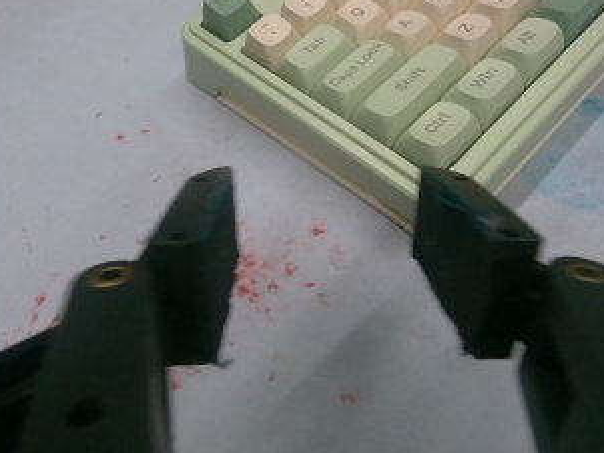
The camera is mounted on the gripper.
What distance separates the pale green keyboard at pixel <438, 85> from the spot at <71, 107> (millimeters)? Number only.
182
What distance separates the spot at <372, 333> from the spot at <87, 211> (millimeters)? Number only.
129
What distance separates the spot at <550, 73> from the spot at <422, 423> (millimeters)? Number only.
119
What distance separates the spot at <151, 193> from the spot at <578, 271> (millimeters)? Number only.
156
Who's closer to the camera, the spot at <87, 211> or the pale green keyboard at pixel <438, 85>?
pale green keyboard at pixel <438, 85>
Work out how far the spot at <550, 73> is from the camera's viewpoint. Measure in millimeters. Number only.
144
